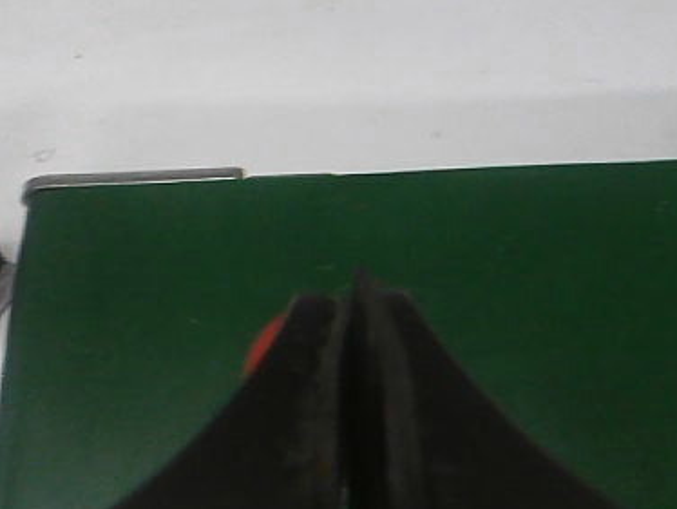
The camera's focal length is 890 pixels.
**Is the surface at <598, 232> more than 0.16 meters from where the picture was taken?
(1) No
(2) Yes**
(2) Yes

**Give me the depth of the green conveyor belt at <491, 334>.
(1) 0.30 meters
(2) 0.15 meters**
(1) 0.30 meters

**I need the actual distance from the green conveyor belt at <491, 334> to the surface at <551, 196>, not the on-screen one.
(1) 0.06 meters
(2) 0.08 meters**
(1) 0.06 meters

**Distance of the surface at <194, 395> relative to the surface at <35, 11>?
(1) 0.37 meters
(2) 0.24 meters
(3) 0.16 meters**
(2) 0.24 meters

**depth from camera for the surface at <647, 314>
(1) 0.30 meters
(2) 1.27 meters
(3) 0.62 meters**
(1) 0.30 meters

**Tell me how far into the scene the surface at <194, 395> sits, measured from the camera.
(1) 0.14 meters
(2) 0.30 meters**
(2) 0.30 meters

